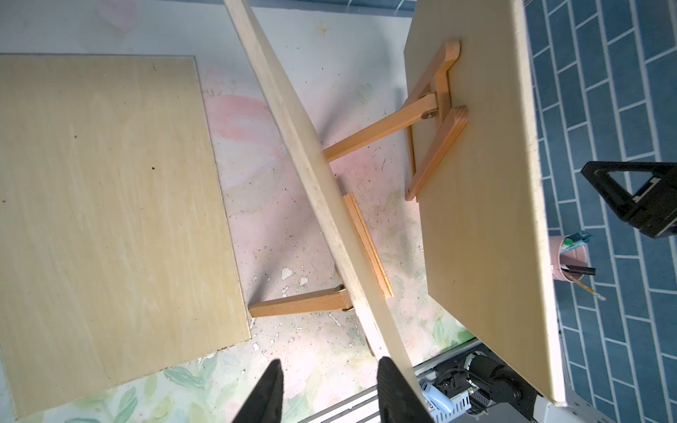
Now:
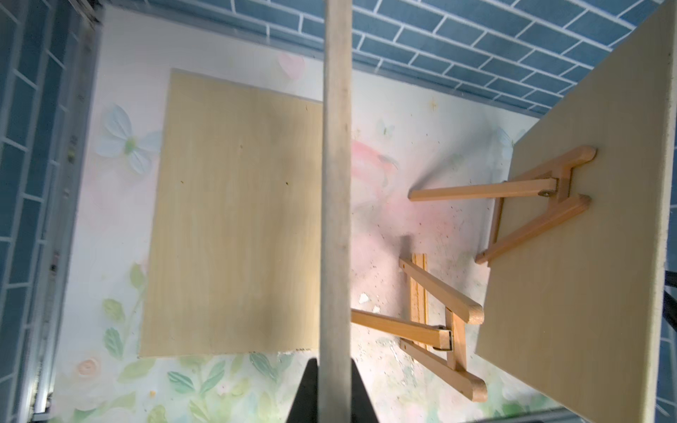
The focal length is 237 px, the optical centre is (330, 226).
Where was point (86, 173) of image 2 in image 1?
out of view
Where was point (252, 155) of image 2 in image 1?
[95, 145]
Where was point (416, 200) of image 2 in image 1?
[324, 149]
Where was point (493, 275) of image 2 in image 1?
[423, 210]
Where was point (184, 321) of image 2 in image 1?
[66, 362]
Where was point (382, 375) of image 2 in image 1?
[325, 344]
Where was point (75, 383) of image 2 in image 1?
out of view
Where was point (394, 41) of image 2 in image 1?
out of view
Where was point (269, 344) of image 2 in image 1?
[182, 354]
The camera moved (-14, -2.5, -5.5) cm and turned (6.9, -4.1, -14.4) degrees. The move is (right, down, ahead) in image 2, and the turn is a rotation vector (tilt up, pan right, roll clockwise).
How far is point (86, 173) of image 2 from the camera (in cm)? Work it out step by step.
Same point in image 1: out of view, so can't triangulate
Depth by eye ≈ 37.9 cm
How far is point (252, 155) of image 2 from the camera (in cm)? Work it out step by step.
Same point in image 1: (95, 145)
Lens distortion: small
Without the rotation = (95, 145) rotated by (-6.9, 4.1, 14.4) degrees = (156, 132)
Parallax in x = 156 - 252 = -96 px
Pixels from centre = 156 - 330 = -174 px
Depth = (focal length * move right - pixels from centre * move ahead) / parallax = (237 * (-14) - (-174) * (-5.5)) / (-96) = (-3318 - 957) / (-96) = -4275 / (-96) = 44.5 cm
